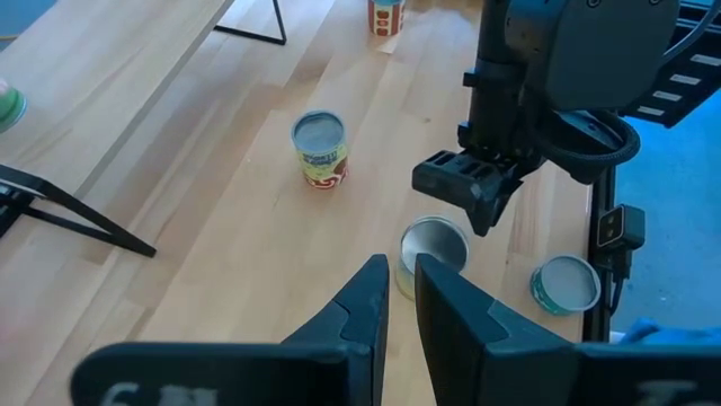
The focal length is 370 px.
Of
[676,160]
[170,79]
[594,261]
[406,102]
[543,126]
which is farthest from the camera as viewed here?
[676,160]

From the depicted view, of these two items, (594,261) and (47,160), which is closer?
(47,160)

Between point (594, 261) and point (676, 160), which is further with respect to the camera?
point (676, 160)

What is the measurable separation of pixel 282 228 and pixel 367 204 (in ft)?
0.378

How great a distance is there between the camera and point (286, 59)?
60.5 cm

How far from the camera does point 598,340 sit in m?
0.404

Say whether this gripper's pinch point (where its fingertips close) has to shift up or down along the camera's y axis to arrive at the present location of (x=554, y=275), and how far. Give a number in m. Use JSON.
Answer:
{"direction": "down", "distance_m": 0.059}

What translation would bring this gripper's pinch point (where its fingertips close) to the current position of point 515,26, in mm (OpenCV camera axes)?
(75, -119, 92)

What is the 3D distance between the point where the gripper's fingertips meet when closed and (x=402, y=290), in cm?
33.3

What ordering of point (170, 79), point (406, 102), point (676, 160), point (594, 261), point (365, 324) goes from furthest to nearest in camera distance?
1. point (676, 160)
2. point (406, 102)
3. point (594, 261)
4. point (170, 79)
5. point (365, 324)

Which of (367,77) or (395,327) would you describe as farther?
(367,77)

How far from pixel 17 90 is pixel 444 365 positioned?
1.641ft

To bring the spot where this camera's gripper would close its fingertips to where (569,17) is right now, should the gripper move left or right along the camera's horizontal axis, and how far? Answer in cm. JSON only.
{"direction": "right", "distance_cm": 8.5}

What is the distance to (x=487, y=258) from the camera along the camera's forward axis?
44.9cm

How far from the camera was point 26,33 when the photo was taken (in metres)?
0.418

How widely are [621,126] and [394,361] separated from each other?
0.304m

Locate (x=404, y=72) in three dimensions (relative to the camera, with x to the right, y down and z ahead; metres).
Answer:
(0.067, -0.217, 0.590)

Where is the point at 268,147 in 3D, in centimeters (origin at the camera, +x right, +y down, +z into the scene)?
(-13.7, -8.6, 52.6)

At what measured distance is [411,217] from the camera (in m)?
0.475

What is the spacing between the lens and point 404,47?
2.019ft

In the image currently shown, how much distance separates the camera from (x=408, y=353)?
1.315ft

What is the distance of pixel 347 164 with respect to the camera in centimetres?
49.2

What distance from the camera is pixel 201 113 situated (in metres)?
0.554

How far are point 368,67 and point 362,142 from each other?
15.2cm

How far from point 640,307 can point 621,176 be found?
1.733 ft

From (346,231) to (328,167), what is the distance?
3.32 inches

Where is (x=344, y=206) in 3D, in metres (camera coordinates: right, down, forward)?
(-0.025, 0.000, 0.482)
